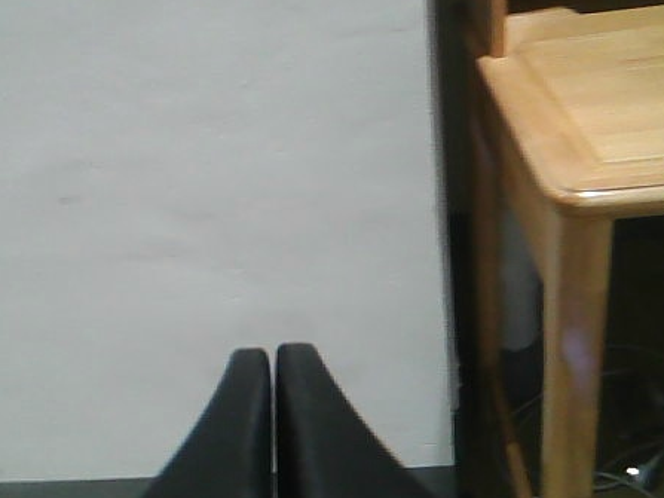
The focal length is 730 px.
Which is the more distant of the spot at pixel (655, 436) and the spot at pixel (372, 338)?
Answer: The spot at pixel (655, 436).
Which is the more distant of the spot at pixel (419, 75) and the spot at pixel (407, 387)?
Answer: The spot at pixel (407, 387).
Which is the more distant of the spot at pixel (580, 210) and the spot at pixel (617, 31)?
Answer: The spot at pixel (617, 31).
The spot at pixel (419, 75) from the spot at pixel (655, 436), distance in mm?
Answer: 824 millimeters.
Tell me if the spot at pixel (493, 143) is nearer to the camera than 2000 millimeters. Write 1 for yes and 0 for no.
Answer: 1
